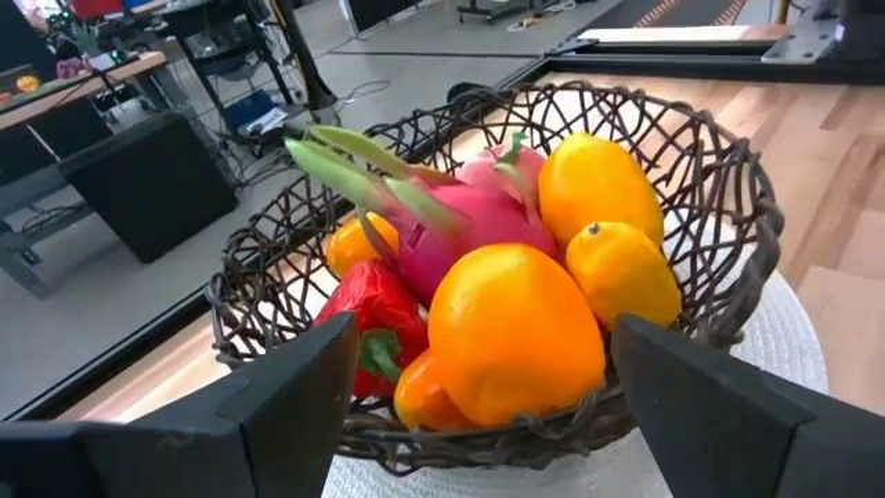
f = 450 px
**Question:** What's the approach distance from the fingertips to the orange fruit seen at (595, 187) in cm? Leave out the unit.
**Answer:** 17.9

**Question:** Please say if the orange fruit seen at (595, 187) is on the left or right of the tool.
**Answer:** right

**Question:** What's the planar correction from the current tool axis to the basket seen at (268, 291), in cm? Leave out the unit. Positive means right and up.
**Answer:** (-13.4, -7.6)

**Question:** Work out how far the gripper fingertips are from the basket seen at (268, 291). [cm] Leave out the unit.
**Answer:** 24.2

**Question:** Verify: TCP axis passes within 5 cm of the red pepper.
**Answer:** no

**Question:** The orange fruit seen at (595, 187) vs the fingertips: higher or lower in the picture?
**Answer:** higher

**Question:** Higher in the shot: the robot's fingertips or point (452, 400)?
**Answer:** the robot's fingertips

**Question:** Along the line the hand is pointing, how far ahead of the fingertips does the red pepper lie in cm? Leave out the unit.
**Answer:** 13.8

